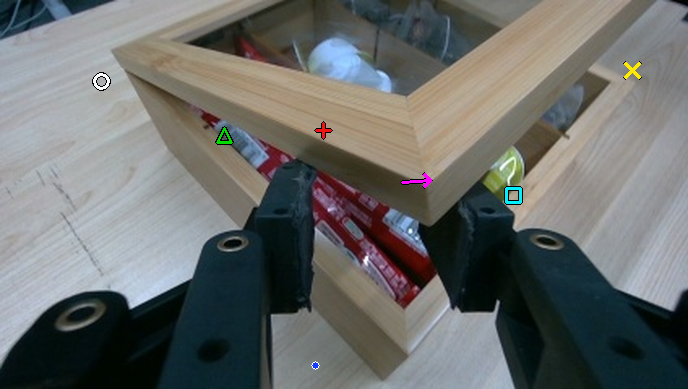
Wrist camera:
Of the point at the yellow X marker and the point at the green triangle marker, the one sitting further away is the point at the yellow X marker.
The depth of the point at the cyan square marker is 16.9 cm.
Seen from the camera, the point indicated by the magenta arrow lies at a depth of 7.4 cm.
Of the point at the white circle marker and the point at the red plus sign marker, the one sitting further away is the point at the white circle marker.
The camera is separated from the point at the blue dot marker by 19.2 cm.
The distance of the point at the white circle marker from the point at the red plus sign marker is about 32.5 cm.
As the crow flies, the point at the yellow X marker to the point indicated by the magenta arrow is 40.9 cm.
